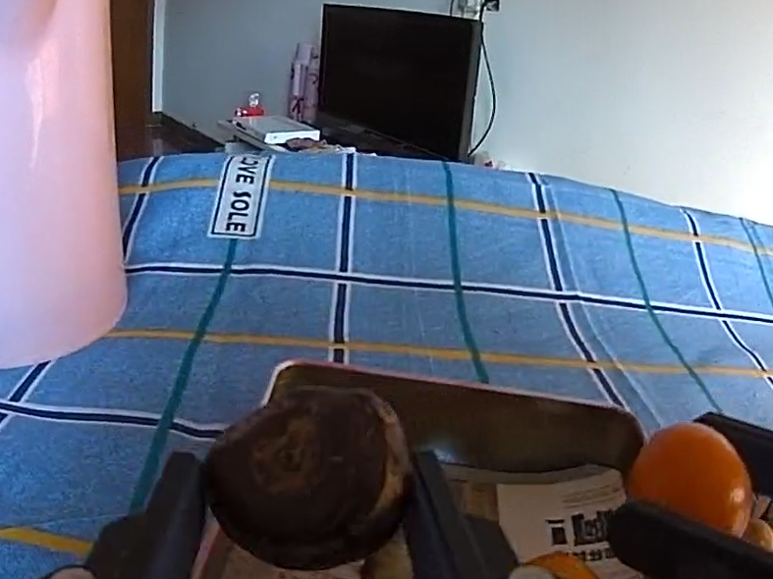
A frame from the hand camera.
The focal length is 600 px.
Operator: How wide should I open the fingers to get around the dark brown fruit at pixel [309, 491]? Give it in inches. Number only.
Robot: 1.5
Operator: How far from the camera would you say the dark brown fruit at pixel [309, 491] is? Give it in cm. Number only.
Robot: 10.4
